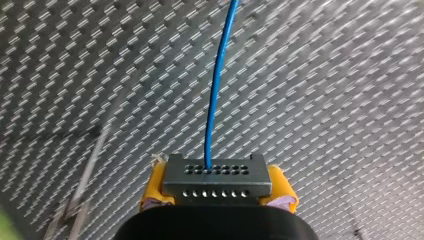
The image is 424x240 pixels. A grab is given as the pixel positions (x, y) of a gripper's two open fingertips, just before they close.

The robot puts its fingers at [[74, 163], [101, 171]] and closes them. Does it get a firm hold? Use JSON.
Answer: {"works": true}

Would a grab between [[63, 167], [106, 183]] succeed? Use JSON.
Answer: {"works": true}

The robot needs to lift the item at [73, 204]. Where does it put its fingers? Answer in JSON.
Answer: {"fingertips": [[75, 166], [98, 174]]}

